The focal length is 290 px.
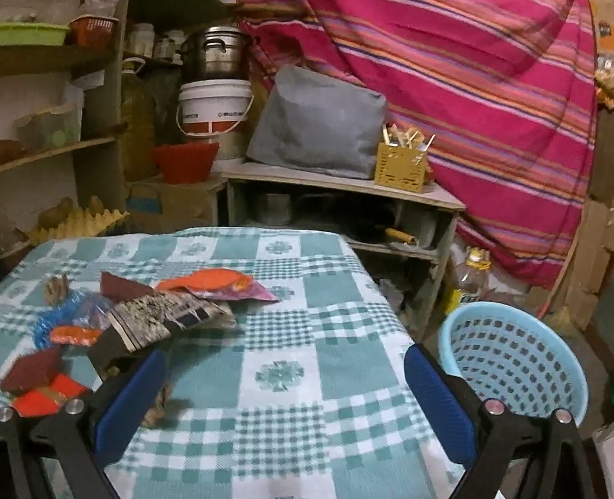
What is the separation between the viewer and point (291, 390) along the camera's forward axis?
0.254 meters

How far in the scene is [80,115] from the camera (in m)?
0.621

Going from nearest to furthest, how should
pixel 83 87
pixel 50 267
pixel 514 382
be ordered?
1. pixel 514 382
2. pixel 50 267
3. pixel 83 87

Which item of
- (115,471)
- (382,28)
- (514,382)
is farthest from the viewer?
(382,28)

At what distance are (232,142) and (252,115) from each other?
0.160m

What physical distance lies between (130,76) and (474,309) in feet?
3.961

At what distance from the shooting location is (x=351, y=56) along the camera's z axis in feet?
3.250

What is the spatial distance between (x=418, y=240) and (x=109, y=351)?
3.030ft

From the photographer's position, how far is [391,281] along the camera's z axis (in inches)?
43.73

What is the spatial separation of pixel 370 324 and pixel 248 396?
17.9 cm

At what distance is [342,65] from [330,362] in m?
1.151

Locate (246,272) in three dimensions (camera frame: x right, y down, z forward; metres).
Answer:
(-0.096, 0.036, 0.457)

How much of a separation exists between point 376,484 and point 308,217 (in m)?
0.981

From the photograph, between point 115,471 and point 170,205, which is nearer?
point 115,471

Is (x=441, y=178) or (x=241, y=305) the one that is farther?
(x=441, y=178)

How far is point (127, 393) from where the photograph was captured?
6.7 centimetres

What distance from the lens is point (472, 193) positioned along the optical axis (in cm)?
110.0

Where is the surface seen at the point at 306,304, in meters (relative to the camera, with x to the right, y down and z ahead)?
(-0.001, 0.075, 0.386)

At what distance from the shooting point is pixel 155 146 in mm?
980

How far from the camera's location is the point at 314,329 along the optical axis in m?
0.340

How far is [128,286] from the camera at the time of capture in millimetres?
330

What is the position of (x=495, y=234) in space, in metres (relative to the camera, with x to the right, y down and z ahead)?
(0.890, -0.076, 1.157)

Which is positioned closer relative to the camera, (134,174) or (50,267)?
(50,267)
